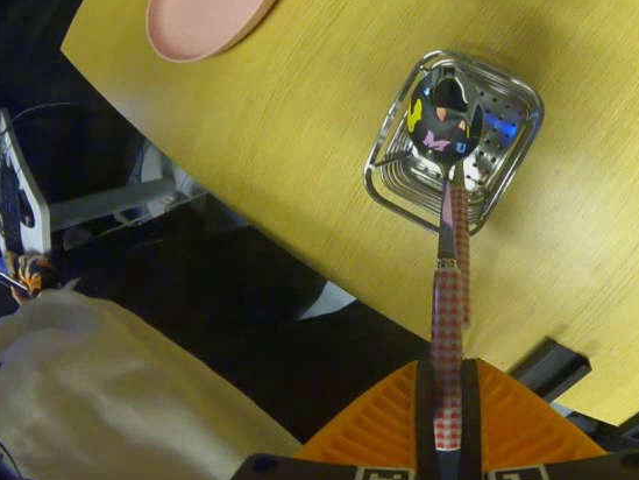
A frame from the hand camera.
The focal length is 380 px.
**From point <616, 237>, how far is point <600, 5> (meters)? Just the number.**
0.217

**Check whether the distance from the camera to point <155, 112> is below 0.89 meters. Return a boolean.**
true

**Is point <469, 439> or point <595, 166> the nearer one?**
point <469, 439>

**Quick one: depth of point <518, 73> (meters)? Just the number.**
0.227

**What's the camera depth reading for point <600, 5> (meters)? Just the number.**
0.175

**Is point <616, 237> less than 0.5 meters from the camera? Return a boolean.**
true

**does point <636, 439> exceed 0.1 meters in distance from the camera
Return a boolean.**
true

